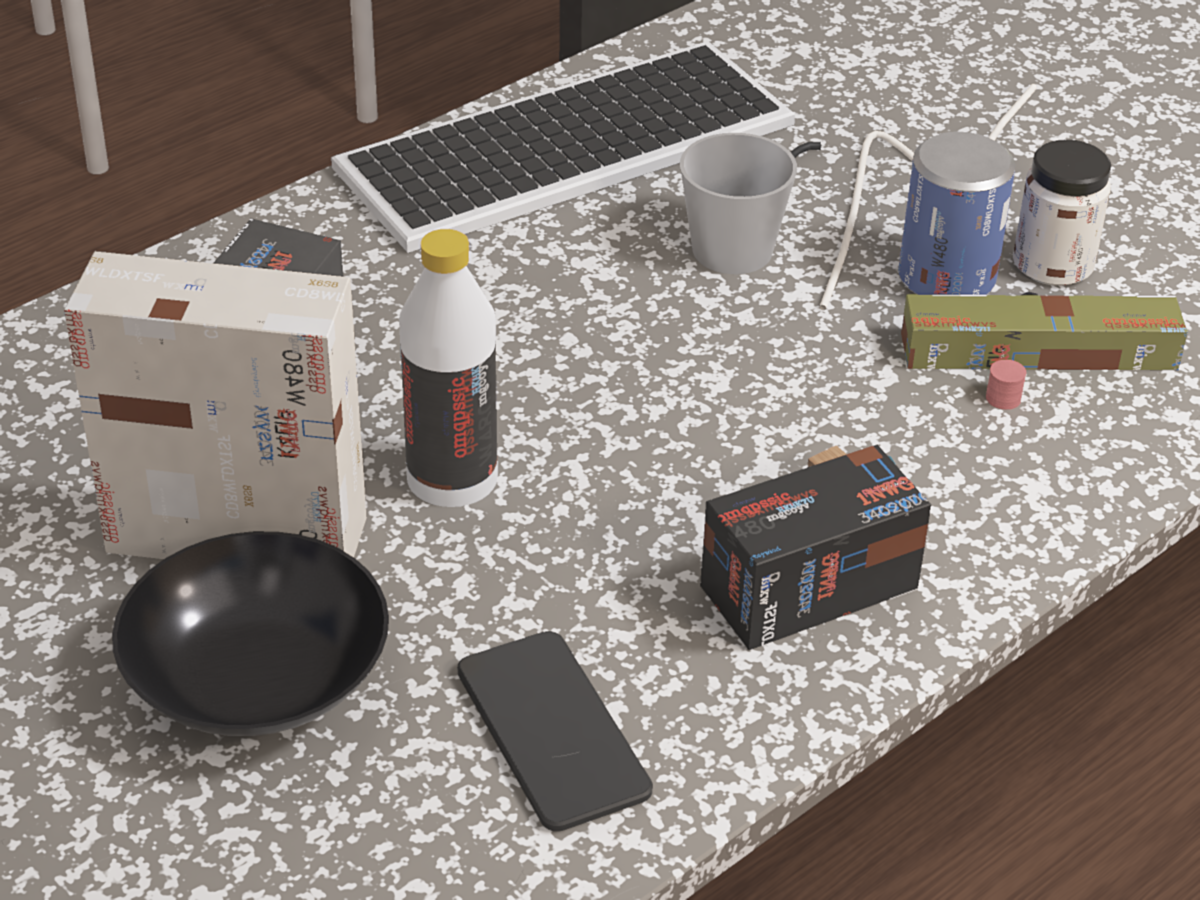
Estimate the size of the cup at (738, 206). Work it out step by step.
True size ≈ 10.8 cm
Edge pixels: (738, 133), (738, 273)
Size in the image = 273 − 133 = 140 px
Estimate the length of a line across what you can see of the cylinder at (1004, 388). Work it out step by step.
True size ≈ 3.4 cm
Edge pixels: (1001, 408), (1010, 360)
Size in the image = √((1010 − 1001)² + (408 − 360)²) = 49 px
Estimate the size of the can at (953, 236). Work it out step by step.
True size ≈ 11.9 cm
Edge pixels: (946, 294), (968, 132)
Size in the image = √((968 − 946)² + (294 − 132)²) = 163 px
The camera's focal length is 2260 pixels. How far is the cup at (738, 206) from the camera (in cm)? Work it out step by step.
Distance = focal length × true size / size in the image = 2260 × 10.8 / 140 = 174.3 cm
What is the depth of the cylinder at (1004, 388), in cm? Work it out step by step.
Distance = focal length × true size / size in the image = 2260 × 3.4 / 49 = 156.8 cm
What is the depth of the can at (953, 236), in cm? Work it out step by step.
Distance = focal length × true size / size in the image = 2260 × 11.9 / 163 = 165.0 cm
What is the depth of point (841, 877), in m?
2.195
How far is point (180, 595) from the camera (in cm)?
141.4
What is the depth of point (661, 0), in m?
2.824
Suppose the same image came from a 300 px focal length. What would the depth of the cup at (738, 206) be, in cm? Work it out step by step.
Distance = focal length × true size / size in the image = 300 × 10.8 / 140 = 23.1 cm
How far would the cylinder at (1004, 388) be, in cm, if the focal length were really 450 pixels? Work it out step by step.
Distance = focal length × true size / size in the image = 450 × 3.4 / 49 = 31.2 cm
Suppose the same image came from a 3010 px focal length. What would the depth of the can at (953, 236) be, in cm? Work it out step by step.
Distance = focal length × true size / size in the image = 3010 × 11.9 / 163 = 219.7 cm
